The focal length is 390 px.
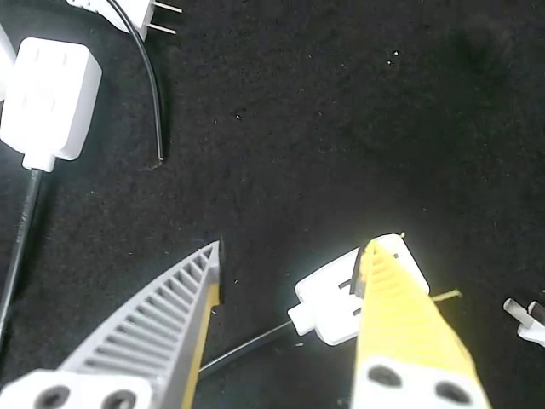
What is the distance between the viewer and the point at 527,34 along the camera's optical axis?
21.2 cm

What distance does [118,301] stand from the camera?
0.17 metres

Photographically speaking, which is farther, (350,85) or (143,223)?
(350,85)

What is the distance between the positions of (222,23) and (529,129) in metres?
0.17

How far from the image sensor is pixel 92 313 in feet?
0.53

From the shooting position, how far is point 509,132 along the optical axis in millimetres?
196

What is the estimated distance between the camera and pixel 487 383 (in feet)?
0.55

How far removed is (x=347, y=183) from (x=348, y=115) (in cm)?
3.5

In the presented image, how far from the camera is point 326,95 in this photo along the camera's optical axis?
0.19m

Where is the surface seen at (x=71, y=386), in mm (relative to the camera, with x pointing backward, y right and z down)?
(-65, -32, 31)

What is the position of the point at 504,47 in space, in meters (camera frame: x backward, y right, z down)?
(-0.208, 0.130, -0.082)

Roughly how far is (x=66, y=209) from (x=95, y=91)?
55 millimetres

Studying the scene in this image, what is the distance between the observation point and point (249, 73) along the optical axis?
194 mm

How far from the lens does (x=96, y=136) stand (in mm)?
180

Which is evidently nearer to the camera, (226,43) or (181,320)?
(181,320)

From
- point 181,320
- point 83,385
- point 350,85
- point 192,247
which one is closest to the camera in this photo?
point 83,385

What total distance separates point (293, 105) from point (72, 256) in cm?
12.3
